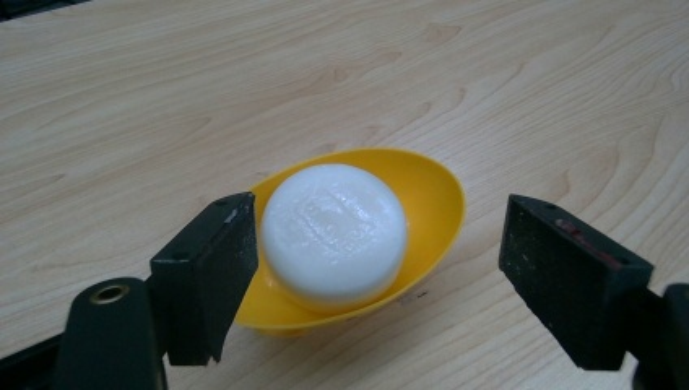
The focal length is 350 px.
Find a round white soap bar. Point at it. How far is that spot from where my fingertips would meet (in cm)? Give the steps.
Where the fingertips would meet: at (374, 218), depth: about 11.4 cm
Round white soap bar: at (333, 223), depth: about 15.0 cm
Ahead = object depth - fingertip depth = 15.0 - 11.4 = 3.6 cm
Right of the fingertips: about -1.4 cm
Down from the fingertips: about 0.4 cm
Distance = sqrt(ahead^2 + right^2 + down^2) = sqrt(3.6^2 + (-1.4)^2 + 0.4^2) = 3.9 cm
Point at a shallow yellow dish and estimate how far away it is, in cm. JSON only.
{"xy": [424, 184], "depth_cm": 18.0}
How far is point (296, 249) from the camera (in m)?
0.14
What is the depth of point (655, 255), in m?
0.22
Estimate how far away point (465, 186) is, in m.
0.23
